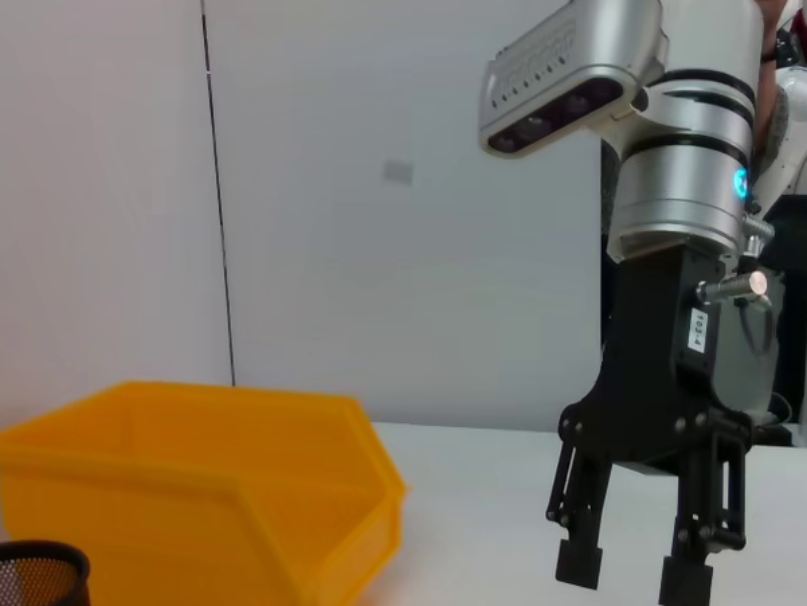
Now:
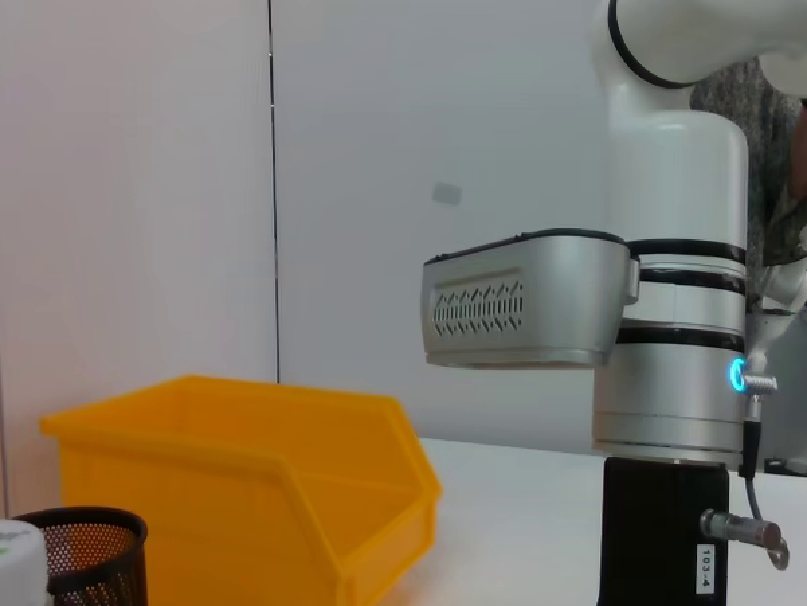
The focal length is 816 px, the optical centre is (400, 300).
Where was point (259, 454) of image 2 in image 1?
[210, 474]
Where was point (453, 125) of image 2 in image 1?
[400, 101]
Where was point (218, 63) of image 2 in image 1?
[148, 44]
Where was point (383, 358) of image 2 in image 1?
[340, 344]
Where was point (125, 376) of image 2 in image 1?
[67, 384]
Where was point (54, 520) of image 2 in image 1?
out of view
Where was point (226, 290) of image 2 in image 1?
[171, 284]
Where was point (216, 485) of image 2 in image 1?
[166, 507]
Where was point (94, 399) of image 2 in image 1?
[34, 411]
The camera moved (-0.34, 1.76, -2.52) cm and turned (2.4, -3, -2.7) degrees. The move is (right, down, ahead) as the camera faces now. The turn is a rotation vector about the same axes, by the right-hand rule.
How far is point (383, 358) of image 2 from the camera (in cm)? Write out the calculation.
In image 1: (340, 344)
Lens distortion: small
Corrected for the turn = (340, 344) rotated by (-2.4, 3, 2.7) degrees = (380, 376)
Shift in y = 376 - 358 = 18 px
Pixels from centre = 376 - 300 = 76 px
Depth = (focal length · move down - pixels from centre · move ahead) / shift = (816 · 1.76 - 76 · (-2.52)) / 18 = (1436.16 - (-191.52)) / 18 = 1627.68 / 18 = 90.4 cm
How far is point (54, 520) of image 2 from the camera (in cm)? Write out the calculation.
In image 1: out of view, so can't triangulate
Estimated depth ≈ 41.0 cm
